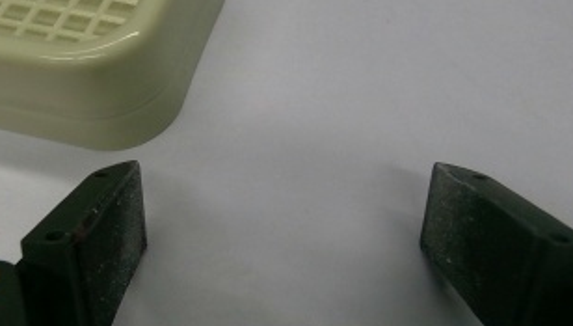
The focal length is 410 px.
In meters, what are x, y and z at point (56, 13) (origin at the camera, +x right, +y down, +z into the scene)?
(-0.068, -0.044, 0.115)

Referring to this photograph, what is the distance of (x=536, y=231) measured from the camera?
0.214ft

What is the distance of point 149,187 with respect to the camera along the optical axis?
0.108 m

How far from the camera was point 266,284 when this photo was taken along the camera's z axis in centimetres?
9.8

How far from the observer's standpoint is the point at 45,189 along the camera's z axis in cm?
10.5

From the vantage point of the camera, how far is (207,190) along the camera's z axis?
4.30 inches

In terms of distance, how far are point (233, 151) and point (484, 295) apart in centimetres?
7.1

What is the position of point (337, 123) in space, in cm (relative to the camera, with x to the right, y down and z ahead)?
(1.5, -1.2, 12.4)

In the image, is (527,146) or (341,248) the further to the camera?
(527,146)

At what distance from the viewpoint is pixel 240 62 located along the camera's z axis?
133 mm

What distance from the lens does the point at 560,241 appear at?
0.209 ft

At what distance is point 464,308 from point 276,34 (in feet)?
0.329

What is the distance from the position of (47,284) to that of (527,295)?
0.074 meters

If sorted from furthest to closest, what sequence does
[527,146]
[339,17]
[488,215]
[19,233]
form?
[339,17]
[527,146]
[19,233]
[488,215]

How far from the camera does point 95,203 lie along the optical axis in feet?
0.225

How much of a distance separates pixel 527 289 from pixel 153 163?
3.56 inches

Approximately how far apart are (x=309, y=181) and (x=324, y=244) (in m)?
0.018

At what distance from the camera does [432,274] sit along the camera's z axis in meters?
0.103

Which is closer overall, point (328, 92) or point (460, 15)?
point (328, 92)

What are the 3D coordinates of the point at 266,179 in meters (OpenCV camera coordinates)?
(-0.006, 0.005, 0.113)

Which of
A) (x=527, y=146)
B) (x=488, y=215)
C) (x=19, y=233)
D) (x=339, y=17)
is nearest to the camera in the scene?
(x=488, y=215)

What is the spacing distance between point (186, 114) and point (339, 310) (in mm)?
70

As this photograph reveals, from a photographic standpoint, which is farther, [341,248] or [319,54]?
[319,54]
